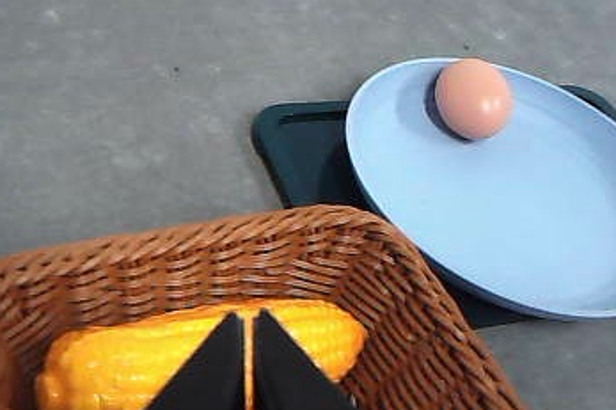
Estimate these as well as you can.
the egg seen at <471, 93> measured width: 1.9 inches
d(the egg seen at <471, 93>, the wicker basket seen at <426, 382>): 8.7 inches
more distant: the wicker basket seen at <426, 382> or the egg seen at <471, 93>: The egg
